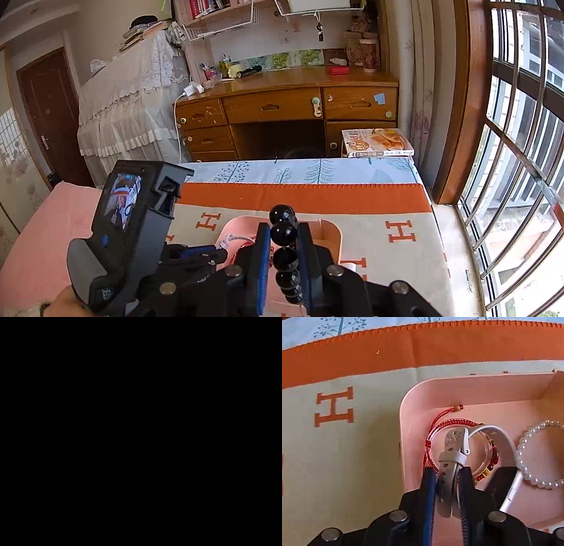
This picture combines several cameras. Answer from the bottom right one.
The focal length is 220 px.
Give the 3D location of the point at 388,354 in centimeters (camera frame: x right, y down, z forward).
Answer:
(-4.2, -9.1, 24.9)

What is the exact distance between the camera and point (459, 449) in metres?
0.122

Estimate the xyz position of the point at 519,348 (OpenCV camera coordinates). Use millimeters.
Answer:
(123, -106, 248)

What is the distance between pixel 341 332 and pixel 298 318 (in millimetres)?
123

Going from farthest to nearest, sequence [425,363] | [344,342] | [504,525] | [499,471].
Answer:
[344,342]
[425,363]
[499,471]
[504,525]

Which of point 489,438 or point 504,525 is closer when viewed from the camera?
point 504,525

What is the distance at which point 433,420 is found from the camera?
0.678ft

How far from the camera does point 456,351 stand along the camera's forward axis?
0.246 metres

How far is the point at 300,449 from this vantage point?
8.01 inches

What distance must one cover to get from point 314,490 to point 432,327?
23.7 centimetres

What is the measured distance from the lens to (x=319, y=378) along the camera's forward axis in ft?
0.784

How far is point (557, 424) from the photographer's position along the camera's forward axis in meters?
0.197

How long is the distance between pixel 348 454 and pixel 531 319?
31.5 cm

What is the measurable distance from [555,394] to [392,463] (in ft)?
0.582

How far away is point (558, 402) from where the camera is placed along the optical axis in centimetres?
20.0

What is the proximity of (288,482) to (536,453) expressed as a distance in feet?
0.804

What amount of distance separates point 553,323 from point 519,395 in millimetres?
182

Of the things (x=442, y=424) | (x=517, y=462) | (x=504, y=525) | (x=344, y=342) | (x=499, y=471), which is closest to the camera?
(x=504, y=525)

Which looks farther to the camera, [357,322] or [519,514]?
[357,322]

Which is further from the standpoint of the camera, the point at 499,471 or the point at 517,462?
the point at 517,462

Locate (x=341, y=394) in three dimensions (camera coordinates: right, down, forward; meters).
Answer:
(-0.091, -0.039, 0.228)

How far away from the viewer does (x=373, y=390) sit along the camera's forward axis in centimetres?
22.8

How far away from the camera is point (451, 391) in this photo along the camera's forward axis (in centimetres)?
19.0
